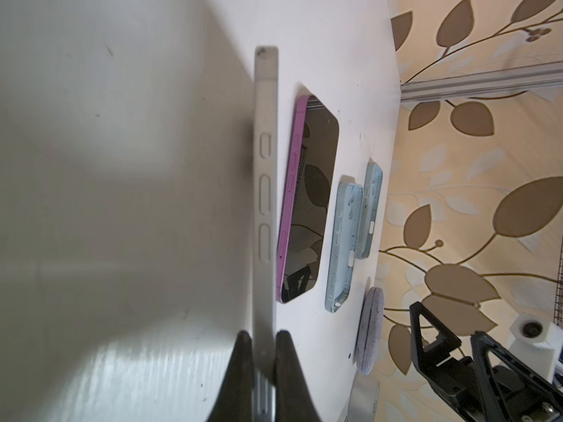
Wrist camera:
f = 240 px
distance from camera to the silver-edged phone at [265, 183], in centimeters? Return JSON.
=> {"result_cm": 7}
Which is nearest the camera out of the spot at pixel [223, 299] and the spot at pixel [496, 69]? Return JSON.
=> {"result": "spot at pixel [223, 299]"}
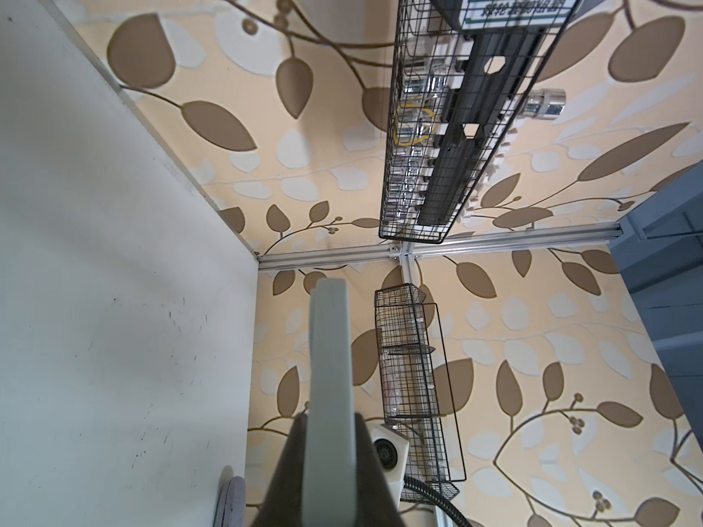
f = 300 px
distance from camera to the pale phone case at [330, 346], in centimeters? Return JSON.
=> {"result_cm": 8}
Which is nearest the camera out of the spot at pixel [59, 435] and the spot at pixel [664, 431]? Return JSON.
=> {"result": "spot at pixel [59, 435]"}
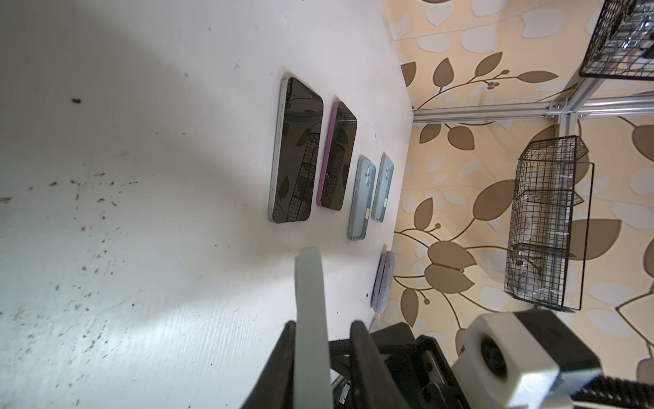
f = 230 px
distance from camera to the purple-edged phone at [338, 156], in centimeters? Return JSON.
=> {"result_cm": 35}
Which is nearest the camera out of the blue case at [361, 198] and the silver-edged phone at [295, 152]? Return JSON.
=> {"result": "silver-edged phone"}
